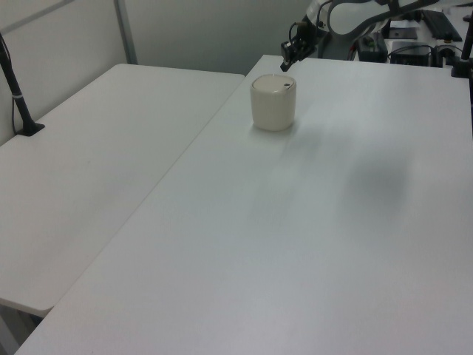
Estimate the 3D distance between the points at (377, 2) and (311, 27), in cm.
23.1
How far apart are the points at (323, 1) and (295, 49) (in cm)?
15.6
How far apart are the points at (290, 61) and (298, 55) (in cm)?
2.6
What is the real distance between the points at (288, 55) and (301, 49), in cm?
3.7
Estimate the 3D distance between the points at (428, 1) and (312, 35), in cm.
32.7
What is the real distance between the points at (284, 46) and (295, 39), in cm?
3.4
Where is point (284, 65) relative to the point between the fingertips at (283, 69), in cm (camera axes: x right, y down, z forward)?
0.1, -0.4, -2.7
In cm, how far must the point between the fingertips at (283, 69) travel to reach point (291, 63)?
3.5
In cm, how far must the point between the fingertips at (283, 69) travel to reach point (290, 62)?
4.4
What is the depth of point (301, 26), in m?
1.18
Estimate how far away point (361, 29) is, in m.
1.00
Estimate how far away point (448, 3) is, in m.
0.92
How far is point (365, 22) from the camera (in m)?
0.98
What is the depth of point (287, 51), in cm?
121.0
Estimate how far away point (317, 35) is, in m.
1.17
